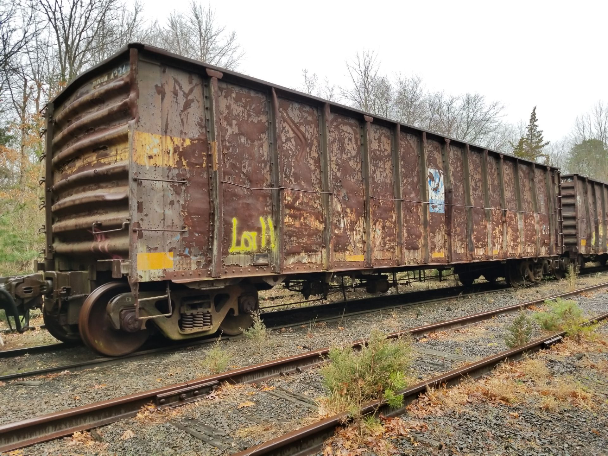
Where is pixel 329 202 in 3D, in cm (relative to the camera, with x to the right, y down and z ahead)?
(46, -46, 722)

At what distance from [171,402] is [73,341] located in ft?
10.6

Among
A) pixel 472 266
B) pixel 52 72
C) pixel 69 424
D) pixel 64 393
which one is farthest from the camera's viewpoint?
pixel 52 72

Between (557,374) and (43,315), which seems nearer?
(557,374)

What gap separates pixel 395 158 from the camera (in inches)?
341

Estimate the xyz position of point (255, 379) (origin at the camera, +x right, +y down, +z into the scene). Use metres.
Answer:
(-0.53, 1.66, 4.42)

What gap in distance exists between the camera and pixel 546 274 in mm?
15430

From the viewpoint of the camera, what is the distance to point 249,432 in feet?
10.4

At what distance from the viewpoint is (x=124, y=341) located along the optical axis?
18.0 ft

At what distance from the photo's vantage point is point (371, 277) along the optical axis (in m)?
9.02

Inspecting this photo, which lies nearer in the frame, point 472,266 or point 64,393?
point 64,393

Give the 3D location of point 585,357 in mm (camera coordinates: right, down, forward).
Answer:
(3717, 1715, 5344)

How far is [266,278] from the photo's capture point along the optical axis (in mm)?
6414

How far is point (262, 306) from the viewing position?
32.8ft

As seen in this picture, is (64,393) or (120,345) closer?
(64,393)

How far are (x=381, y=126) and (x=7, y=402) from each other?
750cm

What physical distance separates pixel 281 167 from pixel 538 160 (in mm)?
39279

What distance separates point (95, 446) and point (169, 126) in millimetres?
3839

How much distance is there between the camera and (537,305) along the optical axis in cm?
945

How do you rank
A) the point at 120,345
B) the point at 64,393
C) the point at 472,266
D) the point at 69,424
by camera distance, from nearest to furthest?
1. the point at 69,424
2. the point at 64,393
3. the point at 120,345
4. the point at 472,266

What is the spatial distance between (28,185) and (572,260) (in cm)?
2196

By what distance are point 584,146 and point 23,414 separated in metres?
54.0

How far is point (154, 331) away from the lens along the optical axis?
596cm
